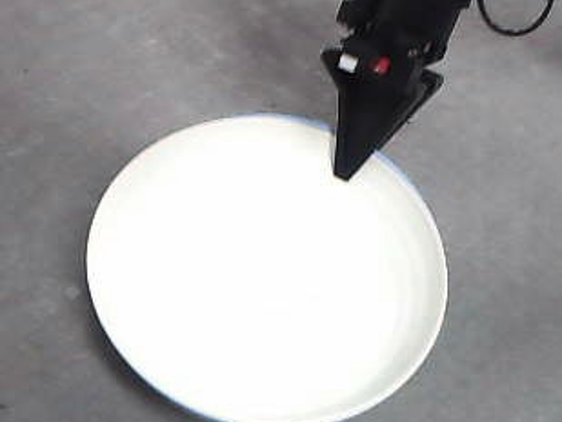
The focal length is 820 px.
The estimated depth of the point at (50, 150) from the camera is 608 mm.
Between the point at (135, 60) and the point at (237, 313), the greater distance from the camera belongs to the point at (135, 60).
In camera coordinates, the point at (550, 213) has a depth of 590 mm.
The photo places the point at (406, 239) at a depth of 523 mm.
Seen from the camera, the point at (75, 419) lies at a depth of 473 mm.
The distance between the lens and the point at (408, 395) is 491 mm.
